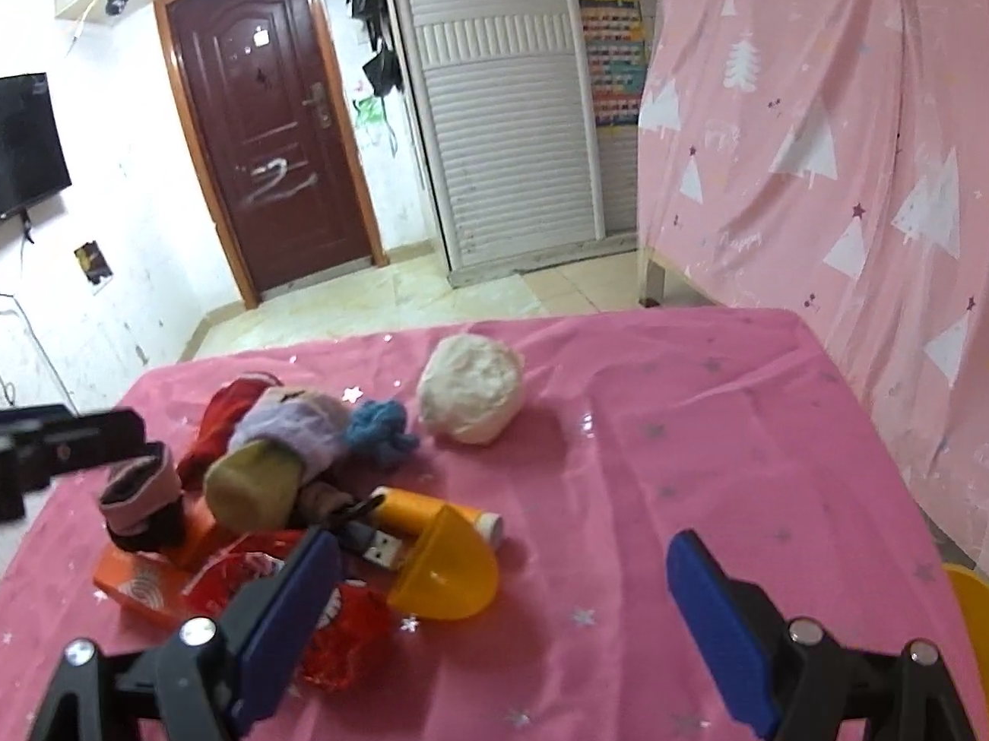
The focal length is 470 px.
Query: Does the yellow half-capsule at pixel (445, 573) fail to be farther from the lens than the white crumpled ball?
Result: yes
Query: Suppose a depth-based mist overlay is applied to the picture. Which of the red crinkled wrapper or the white crumpled ball would be hidden more by the mist?
Result: the white crumpled ball
Query: If a hook dragged the red crinkled wrapper horizontally until it reached the nearer side edge of the picture, would it move right or left?
Result: left
